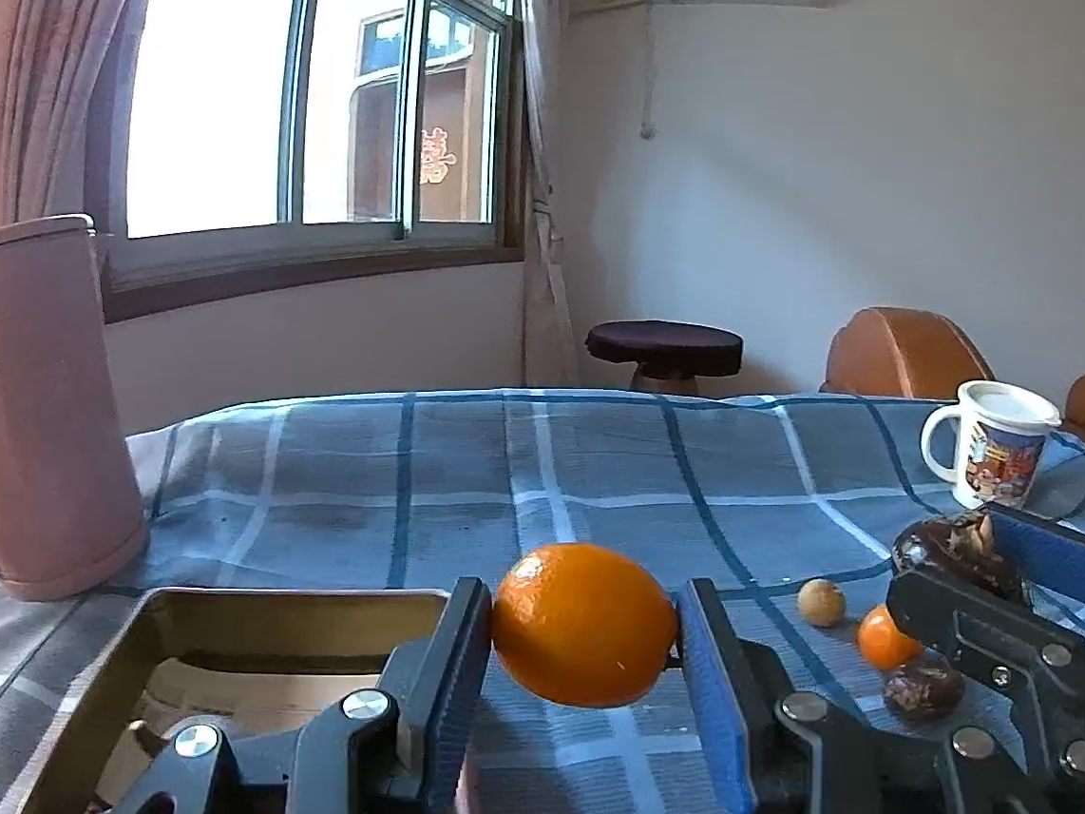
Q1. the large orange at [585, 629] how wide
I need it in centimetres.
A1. 4 cm

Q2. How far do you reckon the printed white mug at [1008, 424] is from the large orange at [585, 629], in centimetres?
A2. 43 cm

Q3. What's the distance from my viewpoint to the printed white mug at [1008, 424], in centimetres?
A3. 37 cm

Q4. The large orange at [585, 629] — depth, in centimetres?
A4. 11 cm

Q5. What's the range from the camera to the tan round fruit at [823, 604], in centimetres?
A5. 28 cm

